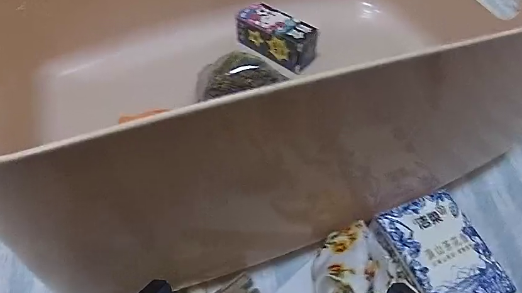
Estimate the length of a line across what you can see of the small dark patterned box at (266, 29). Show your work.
Real size: about 5.7 cm
Edge pixels: (238, 13), (315, 57)
Apparent size = sqrt((315 - 238)^2 + (57 - 13)^2) = 89 px
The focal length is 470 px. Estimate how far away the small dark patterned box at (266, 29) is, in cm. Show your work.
Depth = focal length * real size / apparent size = 470 * 5.7 / 89 = 30.1 cm
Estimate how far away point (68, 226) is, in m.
0.120
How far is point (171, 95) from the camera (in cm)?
26.5
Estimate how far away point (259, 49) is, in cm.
29.1
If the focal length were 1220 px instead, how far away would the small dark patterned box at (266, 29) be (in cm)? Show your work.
Depth = focal length * real size / apparent size = 1220 * 5.7 / 89 = 78.1 cm
